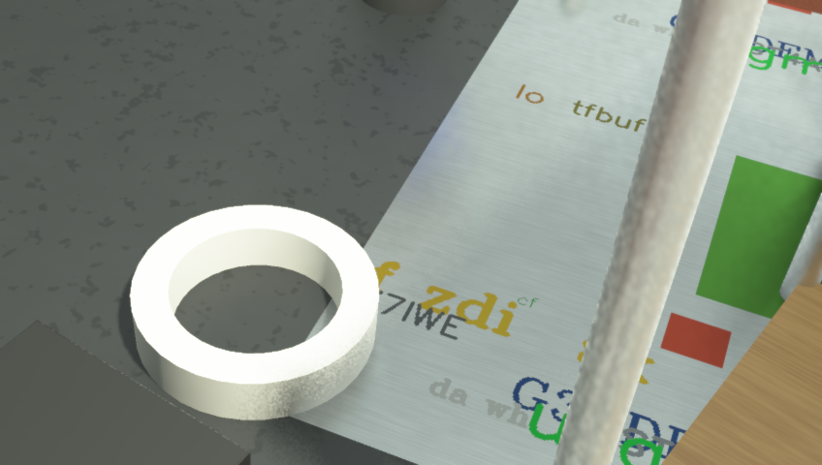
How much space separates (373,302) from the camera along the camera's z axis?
1.643ft

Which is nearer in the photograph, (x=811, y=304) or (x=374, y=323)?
(x=374, y=323)

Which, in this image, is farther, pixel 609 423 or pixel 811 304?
pixel 811 304

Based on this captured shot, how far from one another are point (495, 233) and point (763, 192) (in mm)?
153

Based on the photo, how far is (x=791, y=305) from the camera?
0.535 m

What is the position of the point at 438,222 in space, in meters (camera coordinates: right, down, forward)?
(0.014, -0.005, 0.577)

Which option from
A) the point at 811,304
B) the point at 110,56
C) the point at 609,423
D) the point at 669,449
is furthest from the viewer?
the point at 110,56

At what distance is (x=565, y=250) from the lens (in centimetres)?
57.0

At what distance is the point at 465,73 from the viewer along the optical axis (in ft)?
2.209

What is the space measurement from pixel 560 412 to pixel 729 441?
2.79 inches

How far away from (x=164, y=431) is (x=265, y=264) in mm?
152

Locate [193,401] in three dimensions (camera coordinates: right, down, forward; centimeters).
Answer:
(-9.1, 7.1, 47.8)

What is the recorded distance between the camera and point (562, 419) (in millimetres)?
492

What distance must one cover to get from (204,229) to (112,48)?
19.0 centimetres

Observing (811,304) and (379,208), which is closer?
(811,304)

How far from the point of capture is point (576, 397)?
30.7 cm

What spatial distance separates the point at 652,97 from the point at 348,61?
179 millimetres

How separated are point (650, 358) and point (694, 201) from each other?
0.919 feet

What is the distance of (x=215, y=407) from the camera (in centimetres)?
47.6

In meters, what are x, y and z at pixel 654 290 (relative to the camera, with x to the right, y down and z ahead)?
(0.057, 0.014, 0.270)

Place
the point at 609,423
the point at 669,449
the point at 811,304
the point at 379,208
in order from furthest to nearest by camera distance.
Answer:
the point at 379,208
the point at 811,304
the point at 669,449
the point at 609,423

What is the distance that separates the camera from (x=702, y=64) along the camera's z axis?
0.227 m

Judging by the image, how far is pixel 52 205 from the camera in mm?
564
